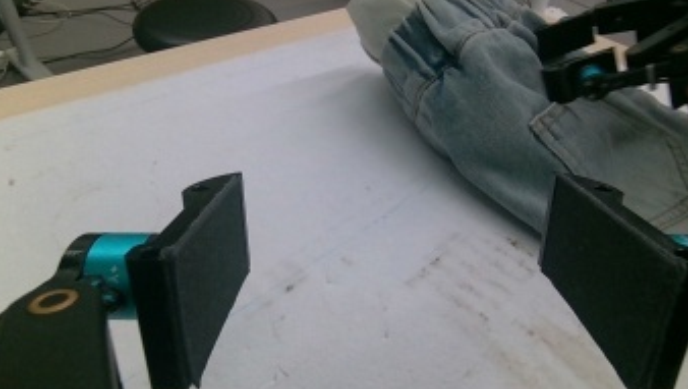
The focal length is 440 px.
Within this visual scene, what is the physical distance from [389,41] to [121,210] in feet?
0.617

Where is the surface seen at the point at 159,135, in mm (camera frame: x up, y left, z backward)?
(37, 116, -279)

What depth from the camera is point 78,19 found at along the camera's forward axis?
1883 millimetres

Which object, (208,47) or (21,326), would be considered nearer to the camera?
(21,326)

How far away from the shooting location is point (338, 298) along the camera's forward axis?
20.2 cm

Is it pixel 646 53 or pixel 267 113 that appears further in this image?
pixel 267 113

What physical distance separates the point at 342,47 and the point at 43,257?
289mm

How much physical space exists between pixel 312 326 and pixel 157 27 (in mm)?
909

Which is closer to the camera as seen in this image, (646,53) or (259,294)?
(259,294)

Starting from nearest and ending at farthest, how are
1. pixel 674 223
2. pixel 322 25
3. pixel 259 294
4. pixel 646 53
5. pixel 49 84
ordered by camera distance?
pixel 259 294, pixel 646 53, pixel 674 223, pixel 49 84, pixel 322 25

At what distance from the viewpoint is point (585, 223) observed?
0.091 m

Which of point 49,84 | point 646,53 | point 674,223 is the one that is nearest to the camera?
point 646,53

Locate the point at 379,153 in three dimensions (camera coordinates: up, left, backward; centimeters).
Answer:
(2.7, -2.3, -28.8)

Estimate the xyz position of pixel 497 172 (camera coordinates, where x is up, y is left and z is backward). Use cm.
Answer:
(1.3, -8.8, -25.1)

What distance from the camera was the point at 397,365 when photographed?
0.594 ft

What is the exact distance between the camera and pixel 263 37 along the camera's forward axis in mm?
423

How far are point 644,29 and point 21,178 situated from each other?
0.387m

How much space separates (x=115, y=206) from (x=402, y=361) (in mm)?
164

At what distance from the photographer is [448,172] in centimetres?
28.1

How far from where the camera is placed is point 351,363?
0.590 ft

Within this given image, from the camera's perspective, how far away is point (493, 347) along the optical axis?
0.192 m

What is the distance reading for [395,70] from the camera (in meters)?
0.285

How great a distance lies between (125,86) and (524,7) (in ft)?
0.953
